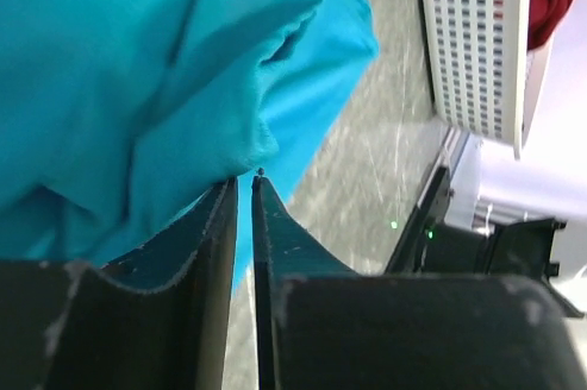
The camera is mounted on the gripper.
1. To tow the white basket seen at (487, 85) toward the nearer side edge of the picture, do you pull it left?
No.
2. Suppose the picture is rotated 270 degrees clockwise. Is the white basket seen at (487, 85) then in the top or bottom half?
Top.
